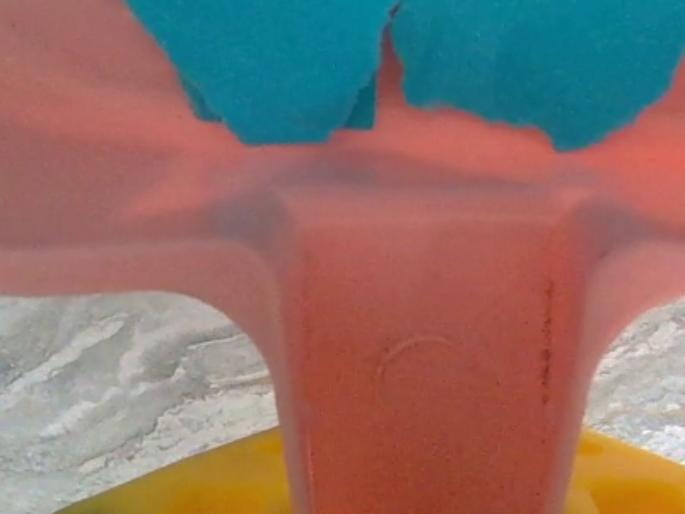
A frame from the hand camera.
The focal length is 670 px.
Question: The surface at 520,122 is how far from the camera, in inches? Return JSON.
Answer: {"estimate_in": 2.8}

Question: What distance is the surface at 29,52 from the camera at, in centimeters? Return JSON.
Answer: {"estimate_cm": 7.8}

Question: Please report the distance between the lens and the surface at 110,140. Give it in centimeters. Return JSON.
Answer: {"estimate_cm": 7.4}

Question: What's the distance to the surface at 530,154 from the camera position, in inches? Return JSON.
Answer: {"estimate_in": 2.6}

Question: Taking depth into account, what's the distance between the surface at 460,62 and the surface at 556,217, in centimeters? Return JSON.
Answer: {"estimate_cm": 2.4}

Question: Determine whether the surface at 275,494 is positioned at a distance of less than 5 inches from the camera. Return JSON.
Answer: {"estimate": true}

